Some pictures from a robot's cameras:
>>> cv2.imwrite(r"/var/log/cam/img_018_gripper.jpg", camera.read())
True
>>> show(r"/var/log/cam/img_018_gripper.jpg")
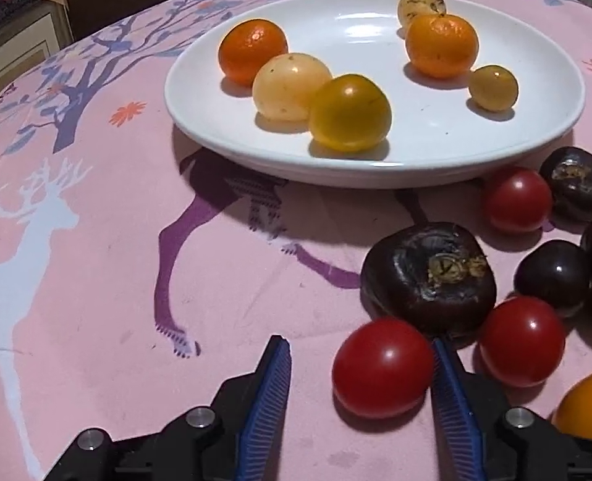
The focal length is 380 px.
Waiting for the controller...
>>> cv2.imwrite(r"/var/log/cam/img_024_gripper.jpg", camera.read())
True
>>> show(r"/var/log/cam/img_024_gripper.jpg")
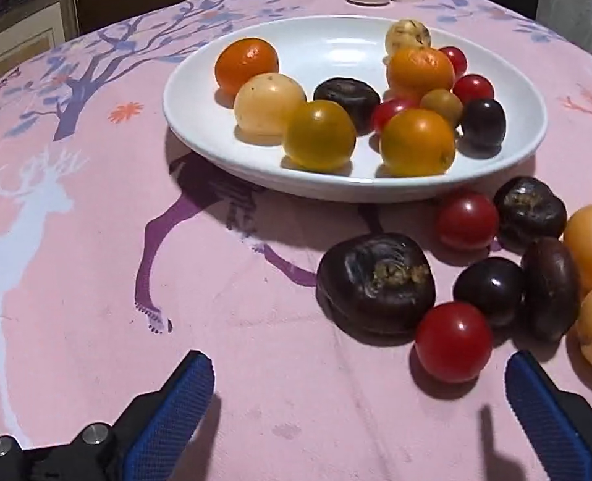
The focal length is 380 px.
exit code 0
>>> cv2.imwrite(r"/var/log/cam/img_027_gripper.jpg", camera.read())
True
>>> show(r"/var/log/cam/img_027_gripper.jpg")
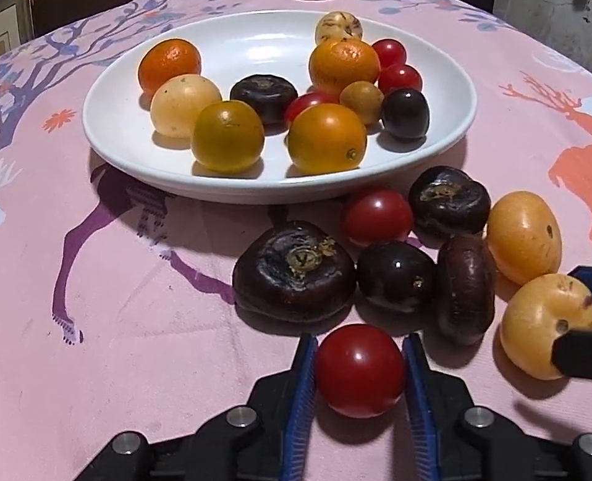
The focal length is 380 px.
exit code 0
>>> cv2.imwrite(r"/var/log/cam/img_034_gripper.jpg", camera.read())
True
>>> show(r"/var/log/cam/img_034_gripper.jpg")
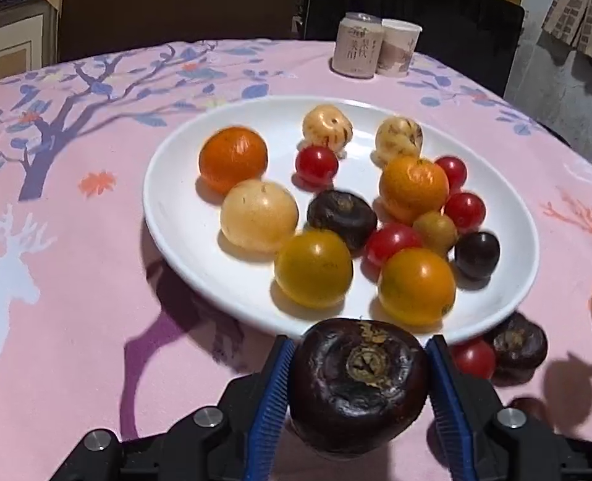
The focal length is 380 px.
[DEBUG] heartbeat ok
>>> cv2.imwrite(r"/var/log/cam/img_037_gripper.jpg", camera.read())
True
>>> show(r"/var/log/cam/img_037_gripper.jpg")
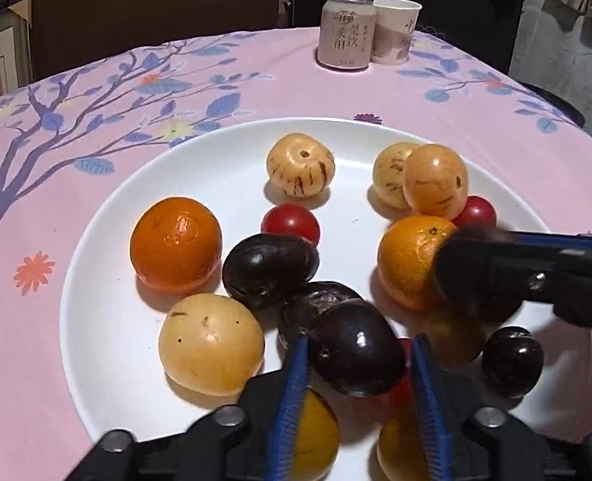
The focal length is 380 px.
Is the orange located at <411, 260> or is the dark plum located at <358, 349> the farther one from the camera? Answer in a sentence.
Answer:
Looking at the orange located at <411, 260> and the dark plum located at <358, 349>, the one further back is the orange.
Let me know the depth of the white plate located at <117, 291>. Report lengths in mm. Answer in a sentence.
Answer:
The z-distance from the camera to the white plate located at <117, 291> is 176 millimetres.
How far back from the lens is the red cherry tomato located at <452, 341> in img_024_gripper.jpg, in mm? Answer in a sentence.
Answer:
From where the picture was taken, the red cherry tomato located at <452, 341> in img_024_gripper.jpg is about 114 millimetres away.
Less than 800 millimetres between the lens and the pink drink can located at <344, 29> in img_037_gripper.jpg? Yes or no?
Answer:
yes
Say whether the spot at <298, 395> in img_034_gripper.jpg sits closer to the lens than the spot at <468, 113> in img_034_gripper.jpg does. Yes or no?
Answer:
yes
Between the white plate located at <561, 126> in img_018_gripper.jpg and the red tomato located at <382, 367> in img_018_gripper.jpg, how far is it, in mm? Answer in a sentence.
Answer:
The vector from the red tomato located at <382, 367> in img_018_gripper.jpg to the white plate located at <561, 126> in img_018_gripper.jpg has a length of 128 millimetres.
